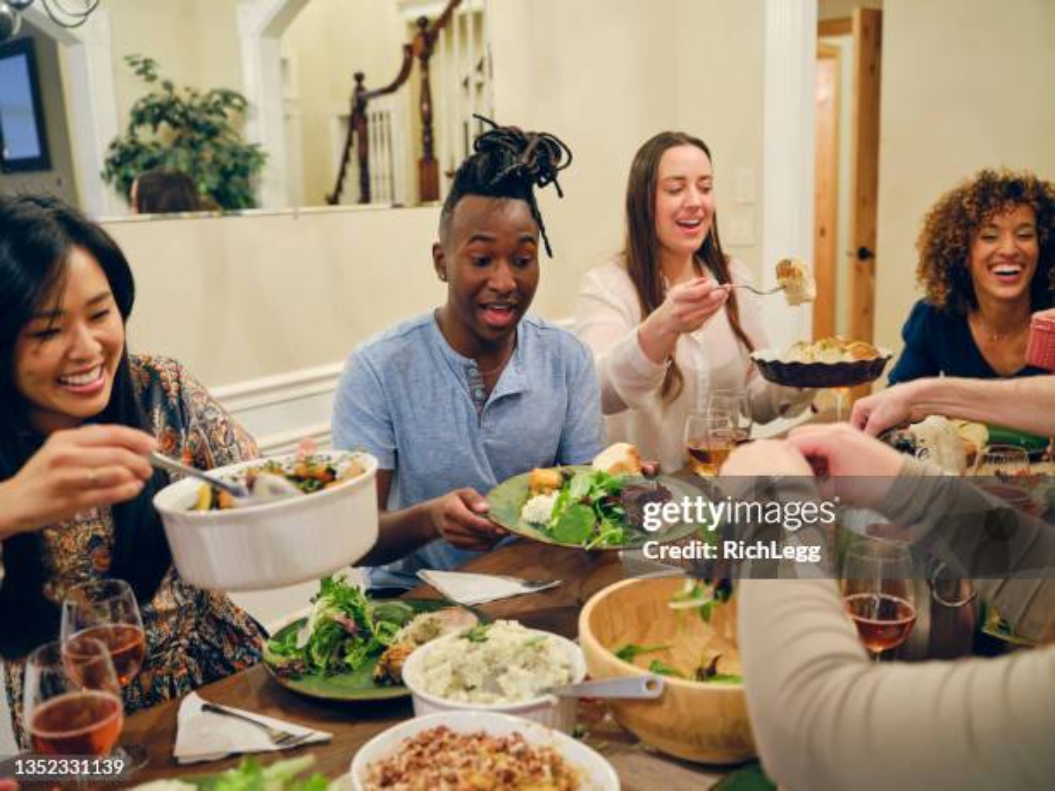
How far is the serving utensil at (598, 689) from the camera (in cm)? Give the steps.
Opposite edges: (548, 688), (664, 688)
True size ≈ 11.5 cm
Apparent size = 664 − 548 = 116 px
Focal length ≈ 890 px
Distance from the camera = focal length × true size ÷ apparent size = 890 × 11.5 ÷ 116 = 88.2 cm
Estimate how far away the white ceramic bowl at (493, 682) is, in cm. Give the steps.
Opposite edges: (404, 661), (582, 679)
True size ≈ 18.7 cm
Apparent size = √((582 − 404)² + (679 − 661)²) = 179 px
Distance from the camera = focal length × true size ÷ apparent size = 890 × 18.7 ÷ 179 = 93.0 cm
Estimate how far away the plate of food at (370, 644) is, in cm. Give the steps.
Opposite edges: (264, 660), (481, 615)
True size ≈ 28.5 cm
Apparent size = √((481 − 264)² + (660 − 615)²) = 222 px
Distance from the camera = focal length × true size ÷ apparent size = 890 × 28.5 ÷ 222 = 114.3 cm
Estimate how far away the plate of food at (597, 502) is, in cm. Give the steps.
Opposite edges: (487, 507), (707, 507)
True size ≈ 35.8 cm
Apparent size = 707 − 487 = 220 px
Distance from the camera = focal length × true size ÷ apparent size = 890 × 35.8 ÷ 220 = 144.8 cm
